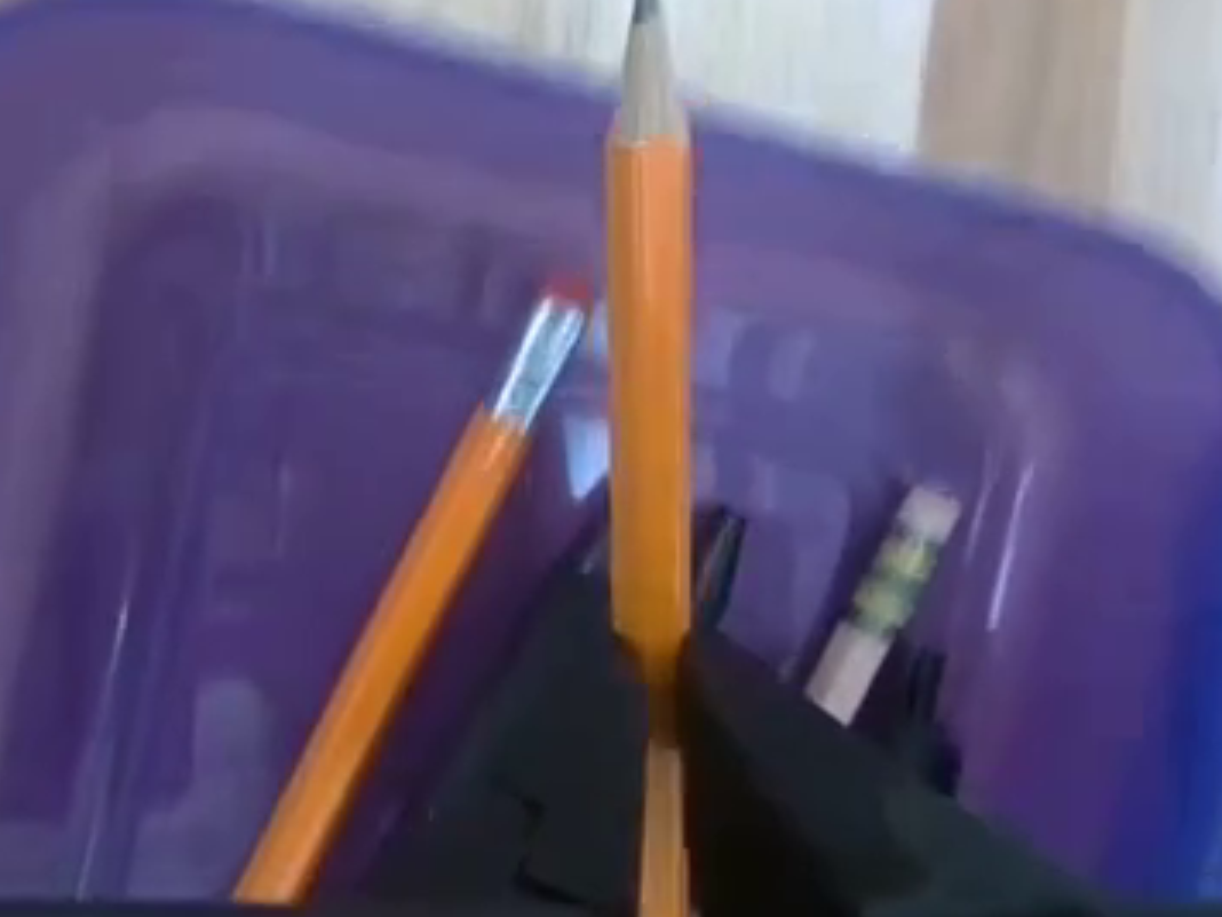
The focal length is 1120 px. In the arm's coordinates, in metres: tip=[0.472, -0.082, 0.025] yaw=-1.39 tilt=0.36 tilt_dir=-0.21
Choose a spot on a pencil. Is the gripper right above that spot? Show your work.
Pencil: pixel (489, 448)
Going straight down, the gripper lands at: (589, 623)
Gap right in the image ≈ -0.013 m
Gap up in the image ≈ 0.022 m
Image right, in the arm's axes = (cos(yaw), sin(yaw)) = (cos(-1.39), sin(-1.39)) = (0.180, -0.984)
Image up, in the arm's axes = (-sin(yaw), cos(yaw)) = (0.984, 0.180)
Move = gap right · image right + gap up · image up = -0.013 · (0.180, -0.984) + 0.022 · (0.984, 0.180) = (0.019, 0.017) m
New position = tip + move = (0.472, -0.082) + (0.019, 0.017) = (0.491, -0.065) m
Distance to move = √(0.019² + 0.017²) = 0.025 m
Lined up (within 0.02 m)? 0.025 ≥ 0.02, so no
